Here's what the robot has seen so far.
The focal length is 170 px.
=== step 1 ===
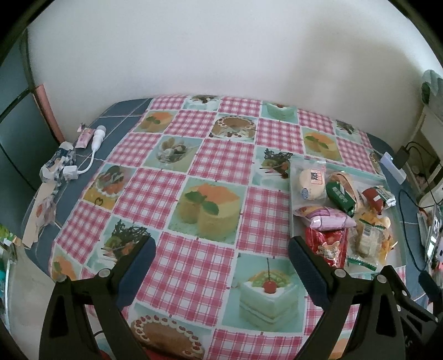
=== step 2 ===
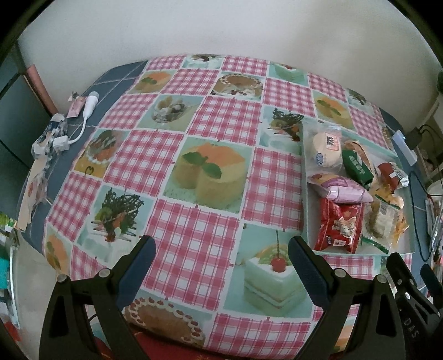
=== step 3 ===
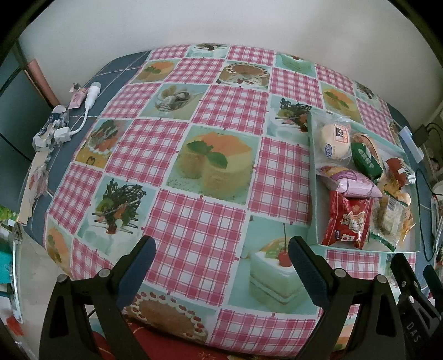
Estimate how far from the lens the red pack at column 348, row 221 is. ~15.7 cm
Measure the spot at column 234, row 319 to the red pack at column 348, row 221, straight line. ~17.4 cm
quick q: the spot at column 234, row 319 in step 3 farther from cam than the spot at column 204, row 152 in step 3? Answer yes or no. no
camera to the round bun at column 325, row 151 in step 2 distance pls ~21.0 cm
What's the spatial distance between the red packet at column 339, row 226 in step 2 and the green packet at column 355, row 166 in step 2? ~10.5 cm
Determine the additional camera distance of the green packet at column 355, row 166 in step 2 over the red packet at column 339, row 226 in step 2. ~3.0 cm
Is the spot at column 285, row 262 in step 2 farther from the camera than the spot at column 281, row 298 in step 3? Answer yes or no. yes
